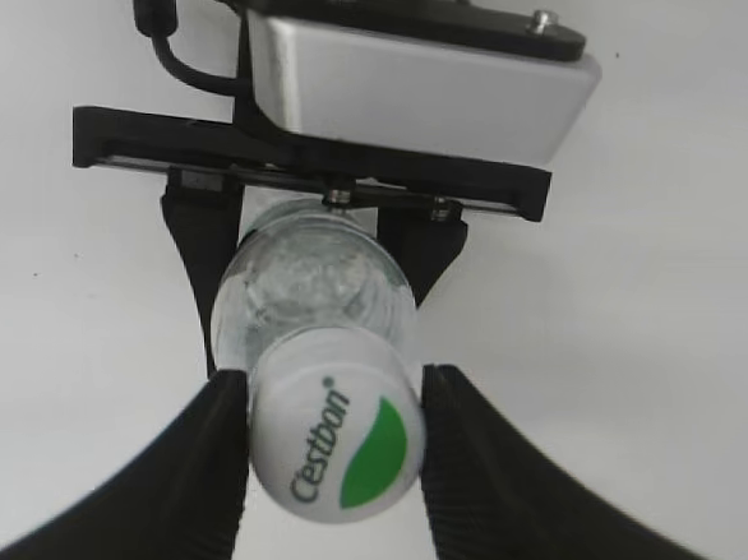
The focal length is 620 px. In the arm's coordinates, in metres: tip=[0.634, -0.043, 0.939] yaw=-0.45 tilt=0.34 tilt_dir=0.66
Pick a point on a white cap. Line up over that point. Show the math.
White cap: at (337, 434)
Spot straight below the gripper: (336, 414)
Error right in the picture ≈ -0.004 m
Error up in the picture ≈ 0.004 m
Picture right, in the arm's axes = (cos(yaw), sin(yaw)) = (cos(-0.45), sin(-0.45)) = (0.900, -0.435)
Picture up, in the arm's axes = (-sin(yaw), cos(yaw)) = (0.435, 0.900)
Move = error right * picture right + error up * picture up = -0.004 * (0.900, -0.435) + 0.004 * (0.435, 0.900) = (-0.002, 0.005) m
Goal = tip + move = (0.634, -0.043) + (-0.002, 0.005) = (0.632, -0.038) m
Distance to move = sqrt((-0.002)^2 + 0.005^2) = 0.005 m
Already lined up (within 0.02 m)? 0.005 < 0.02, so yes
